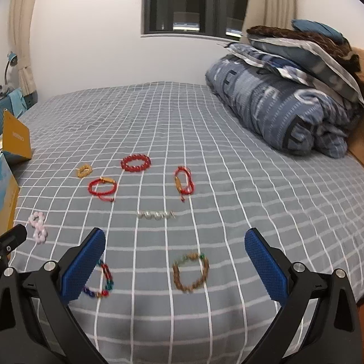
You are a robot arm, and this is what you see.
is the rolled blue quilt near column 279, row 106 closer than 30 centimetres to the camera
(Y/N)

N

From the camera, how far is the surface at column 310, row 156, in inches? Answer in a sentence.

The camera is separated from the surface at column 310, row 156 by 19.3 inches.

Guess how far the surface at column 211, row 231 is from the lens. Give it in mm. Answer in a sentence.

Relative to the camera, the surface at column 211, row 231 sits at a depth of 276 millimetres.

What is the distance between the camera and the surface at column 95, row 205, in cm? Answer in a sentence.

From the viewpoint of this photo, the surface at column 95, row 205 is 29.9 centimetres away.

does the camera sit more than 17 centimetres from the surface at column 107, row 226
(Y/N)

Y

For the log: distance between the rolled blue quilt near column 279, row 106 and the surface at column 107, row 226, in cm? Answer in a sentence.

The actual distance between the rolled blue quilt near column 279, row 106 and the surface at column 107, row 226 is close to 54.8 centimetres.

